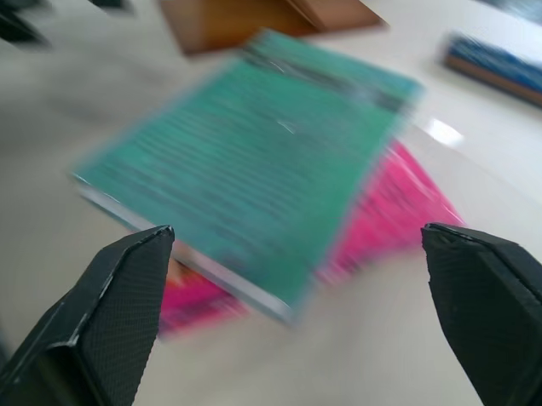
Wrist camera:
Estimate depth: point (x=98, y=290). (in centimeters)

about 6.2 cm

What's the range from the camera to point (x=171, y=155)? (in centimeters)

about 18.3 cm

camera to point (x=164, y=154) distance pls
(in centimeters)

about 18.3 cm

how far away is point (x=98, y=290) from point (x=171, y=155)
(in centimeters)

about 13.0 cm

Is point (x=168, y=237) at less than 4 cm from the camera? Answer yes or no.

no

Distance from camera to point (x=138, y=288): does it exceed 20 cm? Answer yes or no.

no

